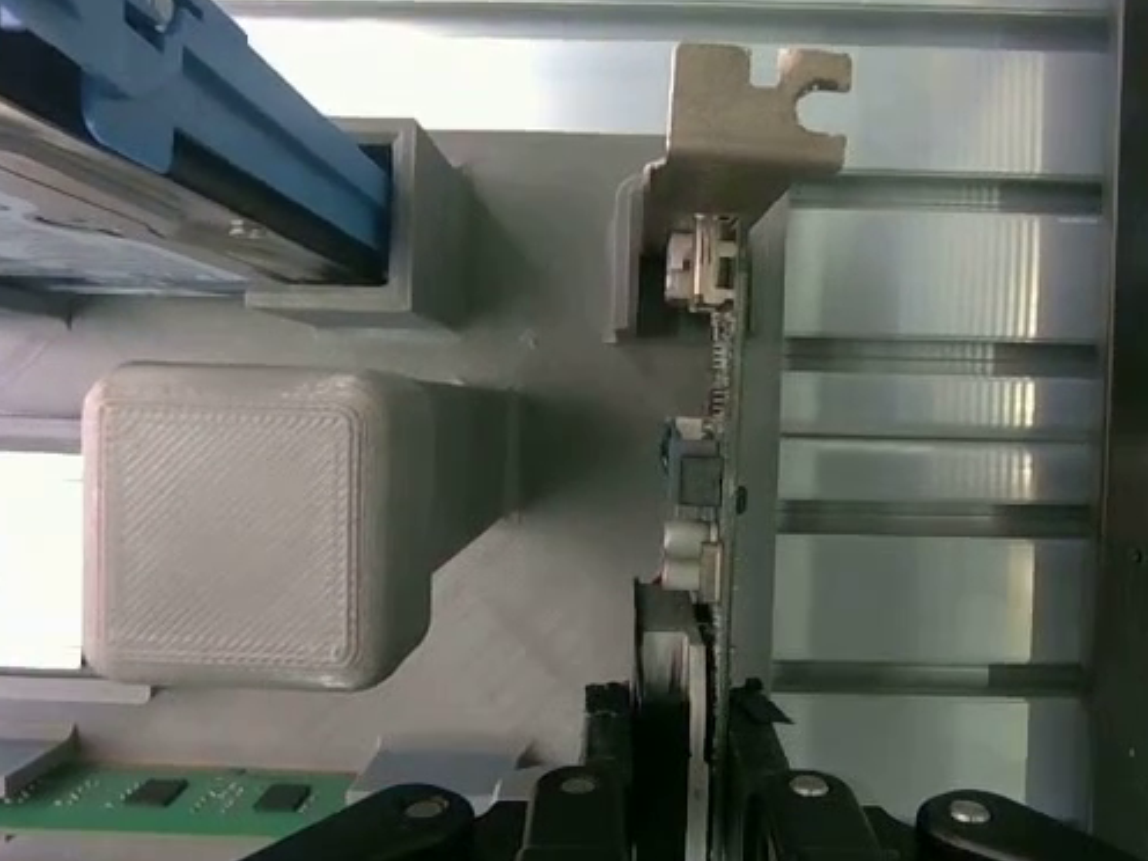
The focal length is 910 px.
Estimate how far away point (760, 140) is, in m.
0.11
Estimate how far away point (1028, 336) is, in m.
0.22
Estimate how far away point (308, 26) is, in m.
0.22
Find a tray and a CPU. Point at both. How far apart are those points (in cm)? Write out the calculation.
Tray: at (521, 635), depth ≈ 21.7 cm
CPU: at (1, 565), depth ≈ 20.2 cm
Offset in the image plane ≈ 11.7 cm
Depth offset = 21.7 − 20.2 = 1.5 cm
Distance = √(offset in the image plane² + depth offset²) = √(11.7² + 1.5²) = 11.8 cm
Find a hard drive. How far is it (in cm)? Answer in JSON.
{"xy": [35, 216], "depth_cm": 11.9}
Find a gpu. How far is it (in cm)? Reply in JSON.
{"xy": [700, 450], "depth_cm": 14.6}
